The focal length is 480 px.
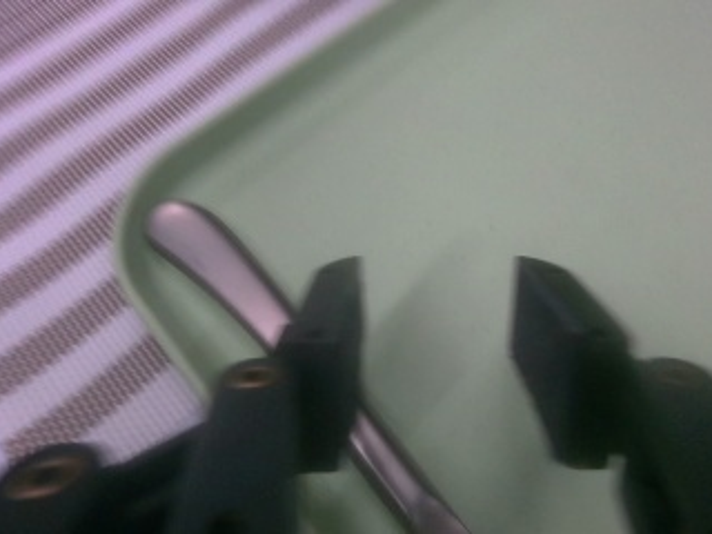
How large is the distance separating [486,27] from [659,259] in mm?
99

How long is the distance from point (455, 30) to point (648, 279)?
10.7cm

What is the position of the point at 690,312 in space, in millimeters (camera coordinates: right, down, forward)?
(92, 13, 126)

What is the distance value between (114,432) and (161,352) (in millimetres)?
23

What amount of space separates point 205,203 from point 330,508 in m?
0.093

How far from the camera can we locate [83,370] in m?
0.137

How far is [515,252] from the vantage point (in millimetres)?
137

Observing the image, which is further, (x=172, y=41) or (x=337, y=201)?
(x=172, y=41)

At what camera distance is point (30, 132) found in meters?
0.170

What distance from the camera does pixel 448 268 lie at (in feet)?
0.448

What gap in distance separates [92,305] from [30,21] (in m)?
0.124

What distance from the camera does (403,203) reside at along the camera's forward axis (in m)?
0.145

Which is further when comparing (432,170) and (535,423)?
(432,170)

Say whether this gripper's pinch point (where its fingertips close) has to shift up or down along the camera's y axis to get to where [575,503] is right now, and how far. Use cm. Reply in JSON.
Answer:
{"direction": "down", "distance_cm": 5.0}

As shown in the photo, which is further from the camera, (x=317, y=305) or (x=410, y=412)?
(x=410, y=412)

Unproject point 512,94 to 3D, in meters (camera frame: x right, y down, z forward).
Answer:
(0.052, -0.057, 0.157)

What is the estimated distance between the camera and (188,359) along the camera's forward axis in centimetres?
12.6

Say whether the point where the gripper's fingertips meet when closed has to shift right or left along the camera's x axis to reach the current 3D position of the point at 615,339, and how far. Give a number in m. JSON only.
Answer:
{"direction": "right", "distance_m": 0.022}

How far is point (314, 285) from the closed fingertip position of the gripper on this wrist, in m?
0.033

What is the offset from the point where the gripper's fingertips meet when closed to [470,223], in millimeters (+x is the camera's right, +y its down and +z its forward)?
(16, -20, 28)

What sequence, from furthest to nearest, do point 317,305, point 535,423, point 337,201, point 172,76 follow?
point 172,76
point 337,201
point 535,423
point 317,305

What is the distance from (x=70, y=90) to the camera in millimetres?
176

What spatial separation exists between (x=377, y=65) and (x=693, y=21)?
0.115m

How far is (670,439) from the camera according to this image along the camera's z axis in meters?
0.054

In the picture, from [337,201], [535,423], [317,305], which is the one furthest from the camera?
[337,201]

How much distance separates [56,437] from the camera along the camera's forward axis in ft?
0.428

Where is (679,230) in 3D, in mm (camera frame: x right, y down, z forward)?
(95, -11, 135)
